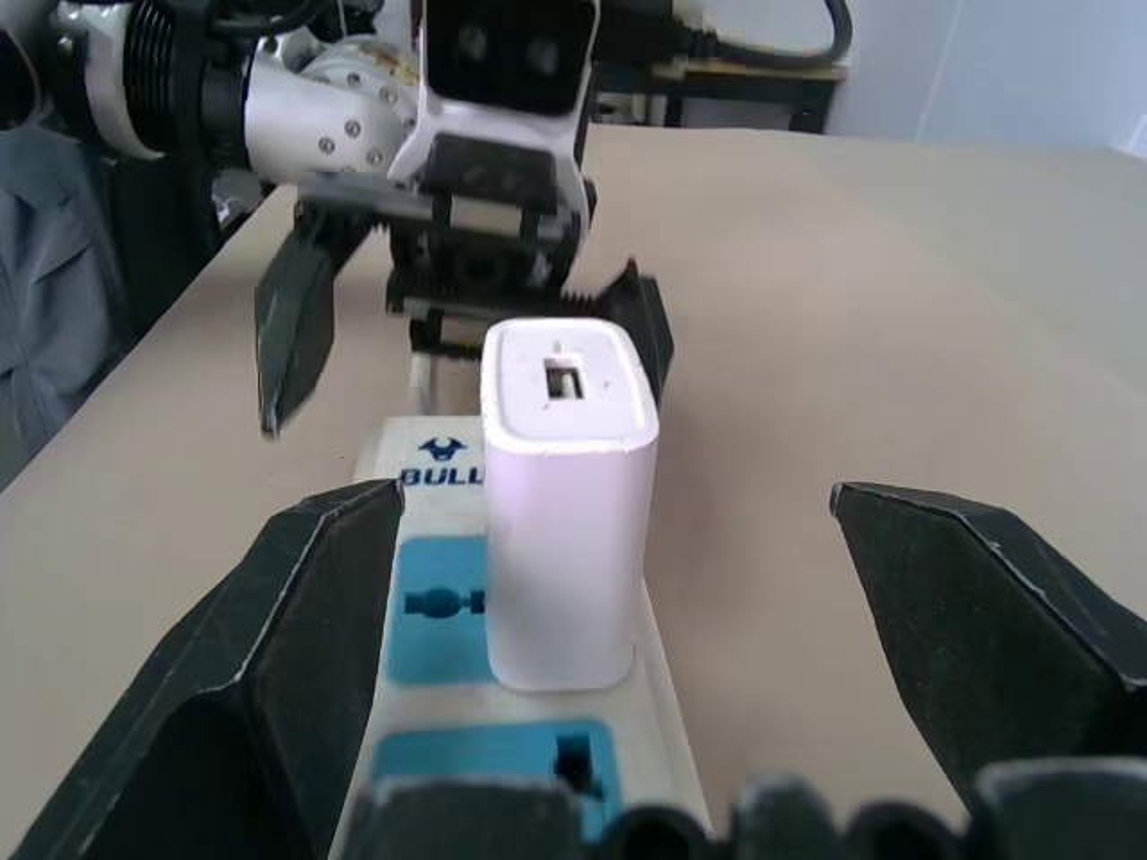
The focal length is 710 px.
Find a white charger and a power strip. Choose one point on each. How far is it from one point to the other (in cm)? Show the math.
White charger: at (570, 425), depth ≈ 9.2 cm
Power strip: at (443, 721), depth ≈ 11.1 cm
Gap in the image plane ≈ 5.1 cm
Depth gap = 11.1 - 9.2 = 1.9 cm
Distance = √(gap in the image plane² + depth gap²) = √(5.1² + 1.9²) = 5.4 cm
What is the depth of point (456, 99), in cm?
18.6
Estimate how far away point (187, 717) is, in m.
0.06
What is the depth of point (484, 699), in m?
0.11
